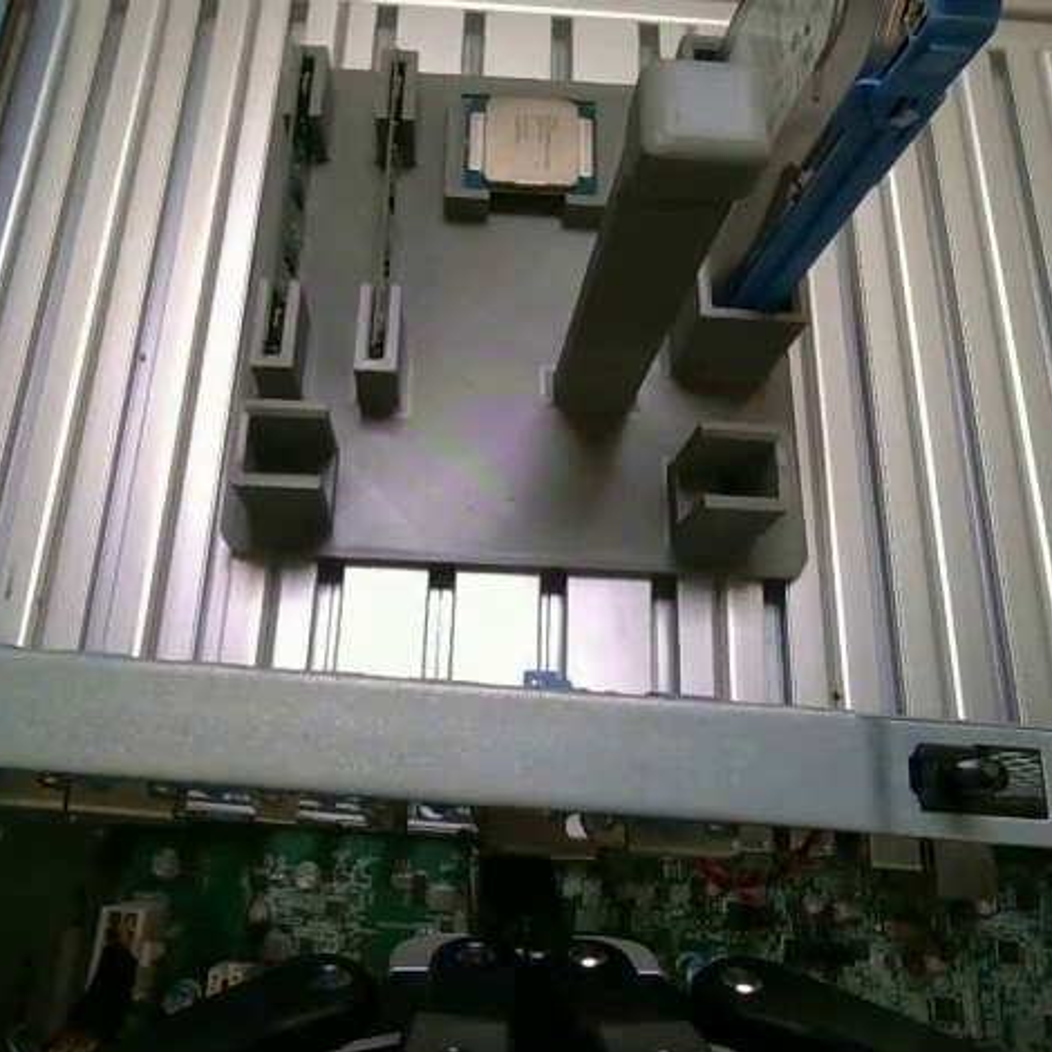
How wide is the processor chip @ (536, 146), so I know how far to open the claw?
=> approximately 4 centimeters
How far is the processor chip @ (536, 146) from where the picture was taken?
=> approximately 35 centimeters
